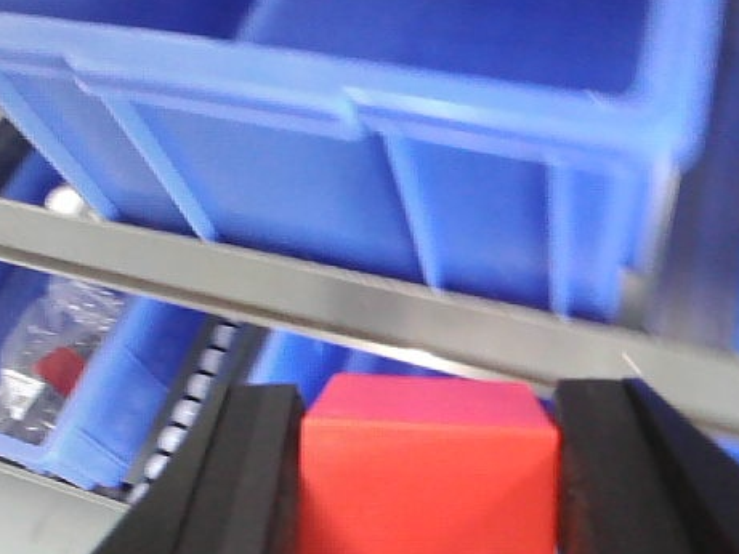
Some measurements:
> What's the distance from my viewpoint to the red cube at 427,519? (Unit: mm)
Estimated at 109 millimeters.
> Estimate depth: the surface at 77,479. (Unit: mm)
It's roughly 988 millimeters from the lens.
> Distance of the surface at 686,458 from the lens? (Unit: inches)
It's about 4 inches away.
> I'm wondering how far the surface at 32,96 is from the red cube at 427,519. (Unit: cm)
Estimated: 36 centimeters.
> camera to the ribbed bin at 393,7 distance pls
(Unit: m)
0.55 meters, roughly.
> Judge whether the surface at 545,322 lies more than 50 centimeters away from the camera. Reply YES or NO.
NO
